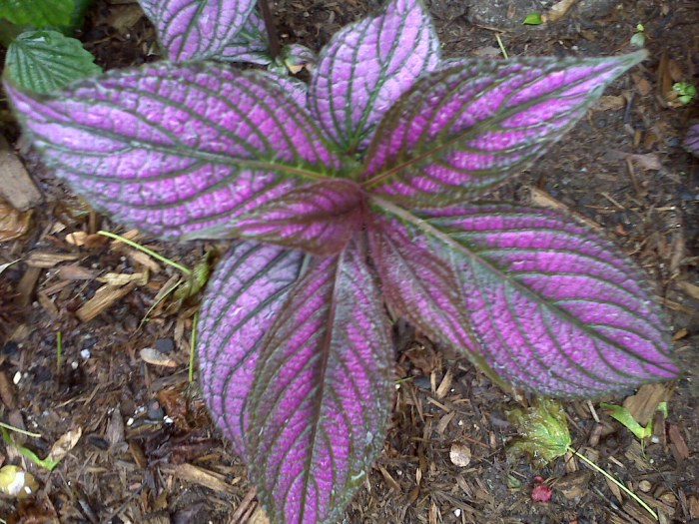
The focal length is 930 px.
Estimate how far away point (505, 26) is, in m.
0.45
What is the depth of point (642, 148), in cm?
44.4
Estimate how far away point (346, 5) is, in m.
0.45
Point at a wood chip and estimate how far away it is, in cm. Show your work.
Location: (200, 477)
Opposite edges: (161, 466), (237, 489)
Size in pixels = sqrt((237 - 161)^2 + (489 - 466)^2) = 79 px
True size: about 3.6 cm
Distance = focal length * true size / size in pixels = 930 * 3.6 / 79 = 42.4 cm
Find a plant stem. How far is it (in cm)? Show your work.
Location: (146, 252)
Opposite edges: (99, 231), (191, 272)
Size in pixels = sqrt((191 - 99)^2 + (272 - 231)^2) = 101 px
True size: about 4.7 cm
Distance = focal length * true size / size in pixels = 930 * 4.7 / 101 = 43.3 cm
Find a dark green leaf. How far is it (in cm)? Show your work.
Location: (47, 61)
Opposite edges: (5, 61), (101, 69)
Size in pixels = sqrt((101 - 5)^2 + (69 - 61)^2) = 96 px
True size: about 4.3 cm
Distance = focal length * true size / size in pixels = 930 * 4.3 / 96 = 41.7 cm
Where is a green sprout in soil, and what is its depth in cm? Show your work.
Location: (553, 440)
Opposite edges: (507, 412), (657, 516)
Size in pixels = sqrt((657 - 507)^2 + (516 - 412)^2) = 183 px
True size: about 8.4 cm
Distance = focal length * true size / size in pixels = 930 * 8.4 / 183 = 42.7 cm
